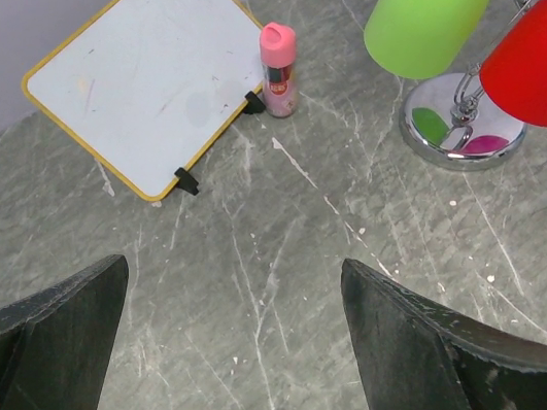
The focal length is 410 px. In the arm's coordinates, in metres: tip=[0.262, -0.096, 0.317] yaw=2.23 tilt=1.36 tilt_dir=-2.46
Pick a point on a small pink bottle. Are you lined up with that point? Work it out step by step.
Small pink bottle: pixel (277, 37)
Where the gripper would land, going straight down: (281, 370)
Gap right in the image: about 0.017 m
Gap up in the image: about 0.334 m
Image right, in the arm's axes = (cos(yaw), sin(yaw)) = (cos(2.23), sin(2.23)) = (-0.612, 0.790)
Image up, in the arm's axes = (-sin(yaw), cos(yaw)) = (-0.790, -0.612)
Move = gap right * image right + gap up * image up = 0.017 * (-0.612, 0.790) + 0.334 * (-0.790, -0.612) = (-0.274, -0.191) m
Goal = tip + move = (0.262, -0.096) + (-0.274, -0.191) = (-0.012, -0.287) m
Length of the move = sqrt((-0.274)^2 + (-0.191)^2) = 0.334 m
Lined up (within 0.02 m)? 0.334 >= 0.02, so no
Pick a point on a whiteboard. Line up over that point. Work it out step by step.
Whiteboard: pixel (149, 81)
Where the gripper would land, going straight down: (281, 370)
Gap right in the image: about -0.147 m
Gap up in the image: about 0.336 m
Image right, in the arm's axes = (cos(yaw), sin(yaw)) = (cos(2.23), sin(2.23)) = (-0.612, 0.790)
Image up, in the arm's axes = (-sin(yaw), cos(yaw)) = (-0.790, -0.612)
Move = gap right * image right + gap up * image up = -0.147 * (-0.612, 0.790) + 0.336 * (-0.790, -0.612) = (-0.175, -0.322) m
Goal = tip + move = (0.262, -0.096) + (-0.175, -0.322) = (0.087, -0.418) m
Length of the move = sqrt((-0.175)^2 + (-0.322)^2) = 0.366 m
Lined up to begin with (within 0.02 m)? 0.366 >= 0.02, so no
